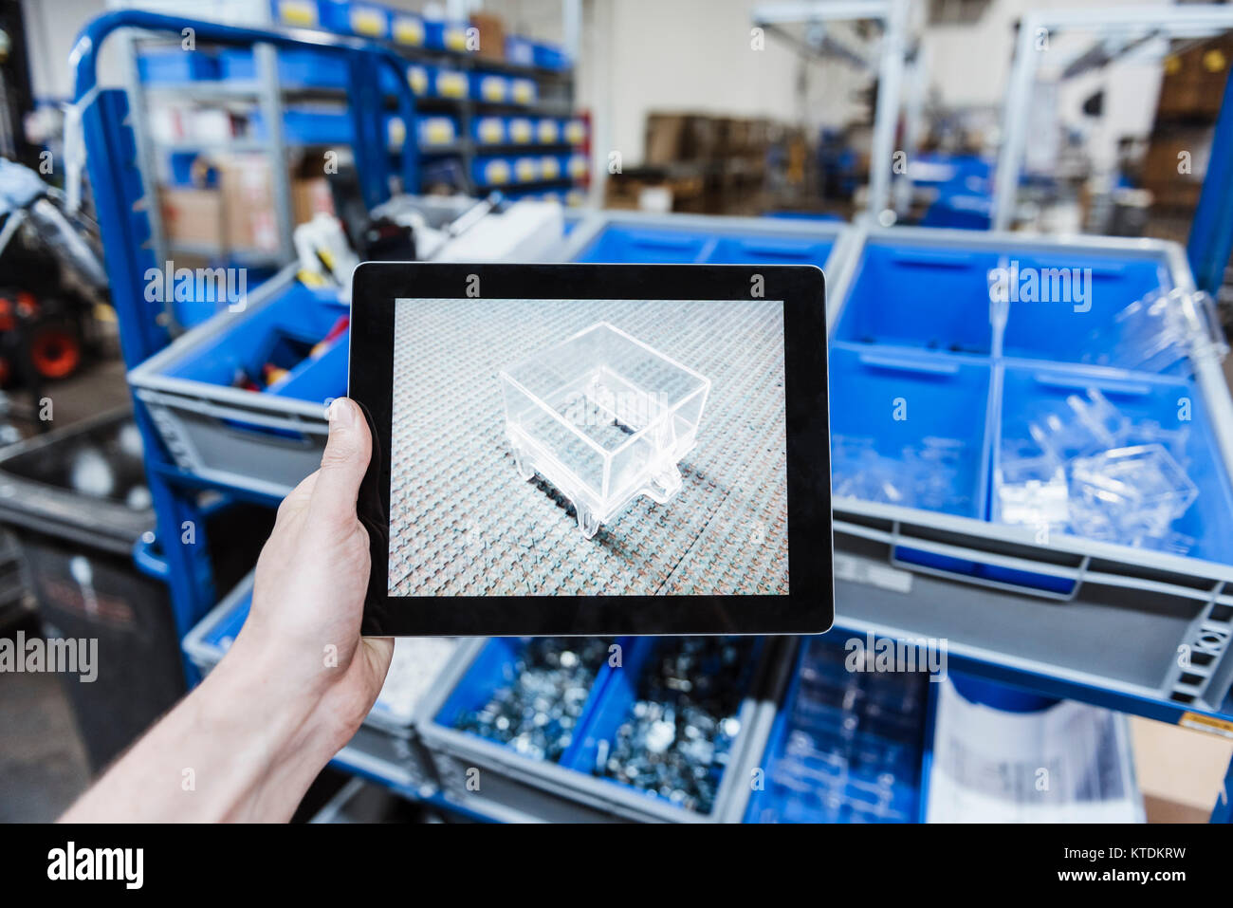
The camera is separated from the black tablet by 43.8 centimetres.
In camera coordinates, the surface at column 1192, row 677 has a depth of 47.6 centimetres.
Measured from the camera, the surface at column 688, row 446 is 44.5 centimetres away.
Taking the surface at column 450, row 479 as the reference, the surface at column 1005, row 635 is farther away by 8.1 centimetres.
